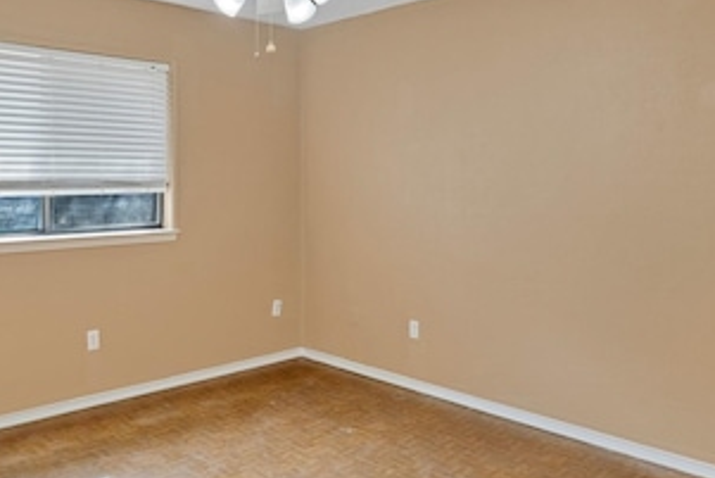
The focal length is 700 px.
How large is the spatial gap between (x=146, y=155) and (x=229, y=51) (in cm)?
95

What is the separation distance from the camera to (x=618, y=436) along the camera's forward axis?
3.68m

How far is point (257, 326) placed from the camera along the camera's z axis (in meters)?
4.99

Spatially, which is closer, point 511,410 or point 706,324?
point 706,324

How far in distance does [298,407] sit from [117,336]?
117 centimetres

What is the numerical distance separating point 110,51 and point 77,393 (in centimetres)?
202

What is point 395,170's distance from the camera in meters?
4.58

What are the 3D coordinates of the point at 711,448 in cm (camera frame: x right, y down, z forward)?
(158, 93, 337)

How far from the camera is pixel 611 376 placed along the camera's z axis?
145 inches

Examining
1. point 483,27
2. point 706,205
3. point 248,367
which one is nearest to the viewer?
point 706,205

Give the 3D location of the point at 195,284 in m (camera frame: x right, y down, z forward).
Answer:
(-1.08, 0.29, 4.59)

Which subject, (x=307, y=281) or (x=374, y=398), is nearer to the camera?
(x=374, y=398)

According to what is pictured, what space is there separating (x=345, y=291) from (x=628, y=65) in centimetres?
236

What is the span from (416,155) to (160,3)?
1.87 m

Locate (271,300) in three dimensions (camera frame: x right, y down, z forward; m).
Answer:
(-0.63, 0.44, 5.07)

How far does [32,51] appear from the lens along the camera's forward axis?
3.70m

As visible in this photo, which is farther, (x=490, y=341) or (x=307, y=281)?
(x=307, y=281)

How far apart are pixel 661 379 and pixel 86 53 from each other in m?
3.50

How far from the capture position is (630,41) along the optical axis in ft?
11.5

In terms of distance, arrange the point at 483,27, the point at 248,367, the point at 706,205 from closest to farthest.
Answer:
the point at 706,205 → the point at 483,27 → the point at 248,367

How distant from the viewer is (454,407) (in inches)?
168

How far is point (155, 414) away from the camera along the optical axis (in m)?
4.00

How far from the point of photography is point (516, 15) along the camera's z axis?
3.90m
